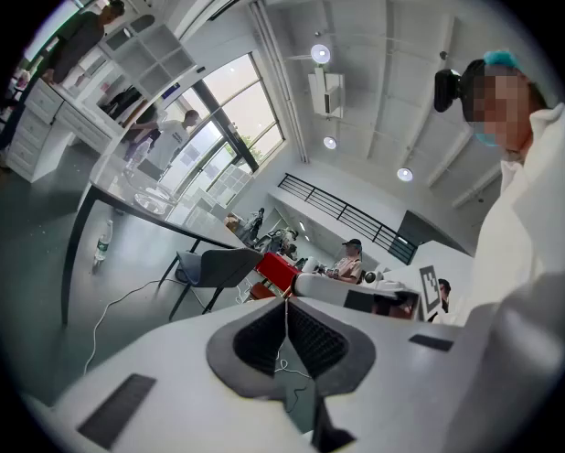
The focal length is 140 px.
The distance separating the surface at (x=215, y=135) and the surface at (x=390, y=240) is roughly 6767 millimetres.
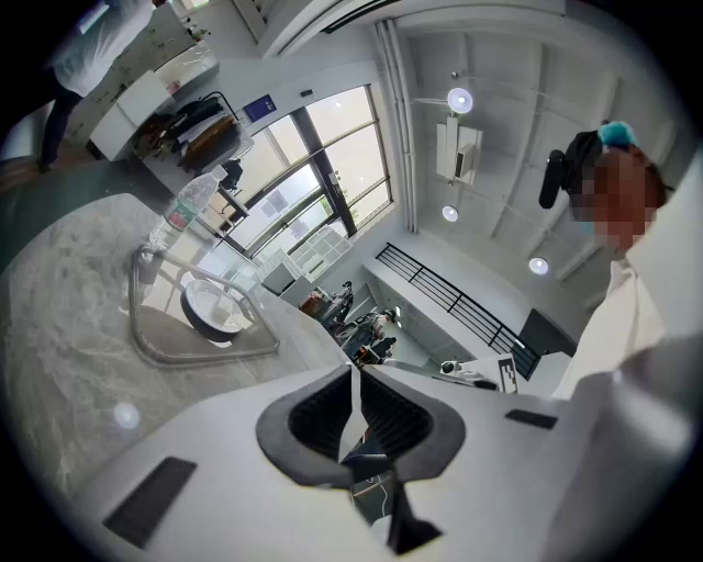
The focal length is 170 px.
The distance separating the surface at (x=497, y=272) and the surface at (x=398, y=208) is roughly 3982 millimetres.
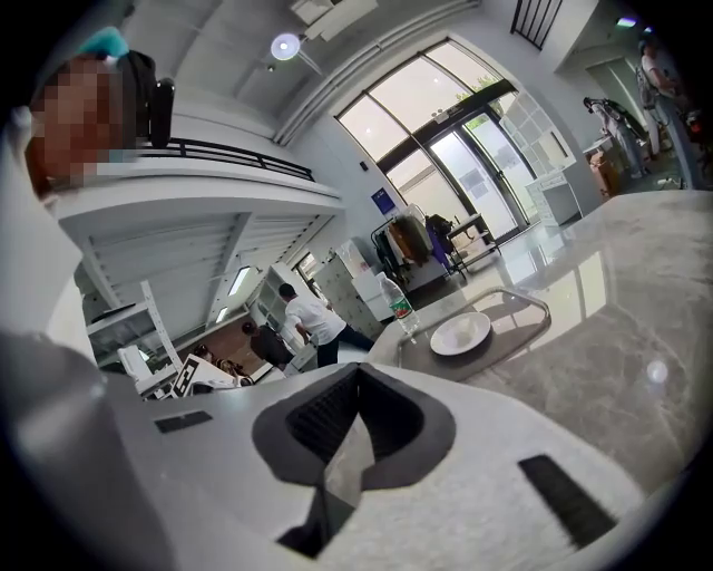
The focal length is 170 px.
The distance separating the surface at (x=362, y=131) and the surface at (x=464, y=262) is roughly 3541 millimetres.
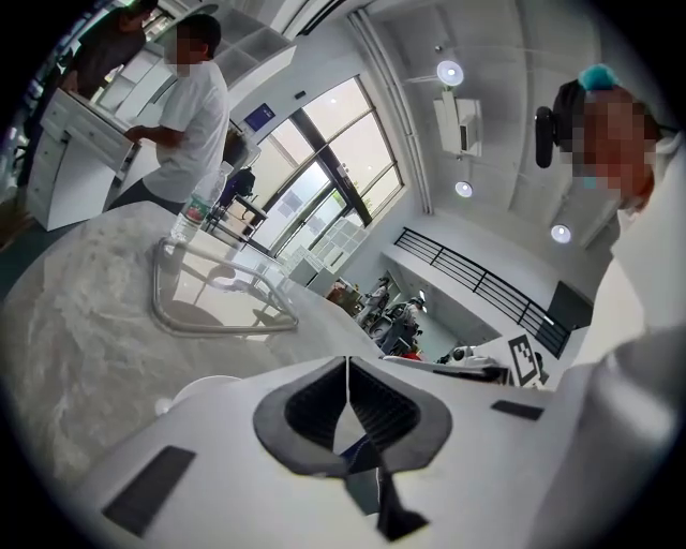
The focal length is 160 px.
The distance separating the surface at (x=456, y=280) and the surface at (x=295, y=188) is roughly 4839 millimetres.
